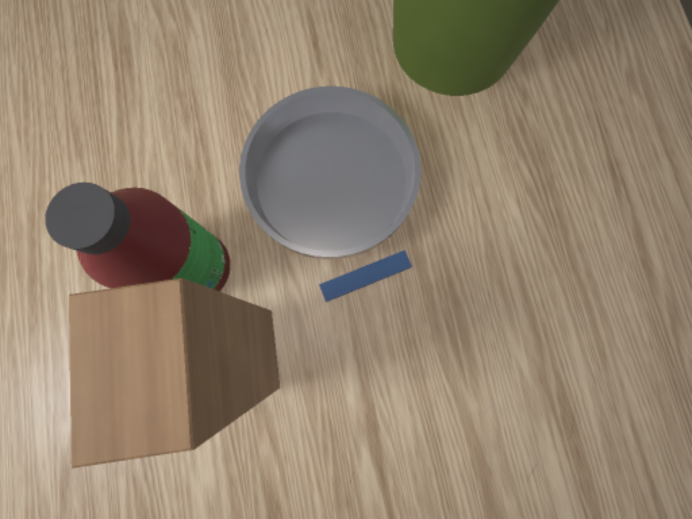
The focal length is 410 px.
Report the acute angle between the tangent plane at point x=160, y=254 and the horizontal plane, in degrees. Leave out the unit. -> 60
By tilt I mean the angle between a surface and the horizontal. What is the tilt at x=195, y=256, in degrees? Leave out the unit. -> 90
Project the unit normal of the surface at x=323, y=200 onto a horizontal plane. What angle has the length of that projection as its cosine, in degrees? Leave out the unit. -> 90
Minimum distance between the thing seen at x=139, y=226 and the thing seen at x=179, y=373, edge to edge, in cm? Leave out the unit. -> 1.6
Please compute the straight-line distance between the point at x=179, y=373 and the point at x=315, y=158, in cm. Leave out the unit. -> 21.7
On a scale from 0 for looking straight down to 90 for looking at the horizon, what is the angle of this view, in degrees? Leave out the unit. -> 11
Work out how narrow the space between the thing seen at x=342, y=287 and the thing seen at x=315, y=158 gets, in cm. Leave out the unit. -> 1.0
